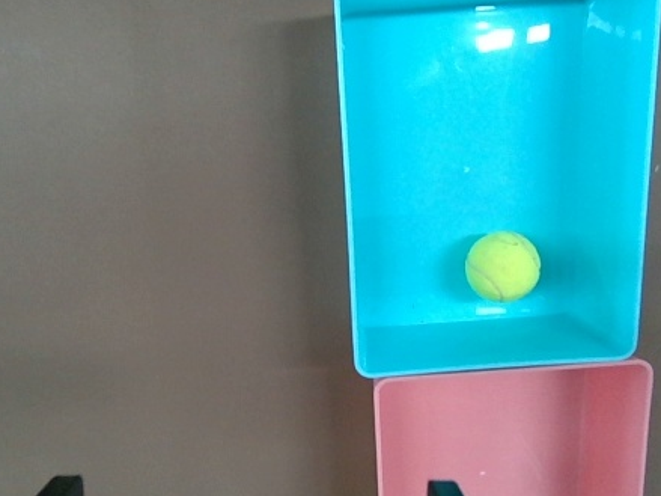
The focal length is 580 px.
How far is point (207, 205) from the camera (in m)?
0.56
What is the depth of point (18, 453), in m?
0.63
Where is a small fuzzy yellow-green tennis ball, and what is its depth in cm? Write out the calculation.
Position in the image: (503, 257)
Edges: (466, 266), (539, 266)
Size in pixels = 539 − 466 = 73 px
Physical size ≈ 6.4 cm
Distance = focal length × physical size ÷ size in pixels = 580 × 6.4 ÷ 73 = 50.8 cm
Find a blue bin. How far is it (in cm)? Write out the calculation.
Position in the image: (497, 76)
Edges: (345, 170), (649, 153)
Size in pixels = √((649 − 345)² + (170 − 153)²) = 304 px
Physical size ≈ 25.1 cm
Distance = focal length × physical size ÷ size in pixels = 580 × 25.1 ÷ 304 = 47.9 cm
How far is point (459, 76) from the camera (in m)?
0.53
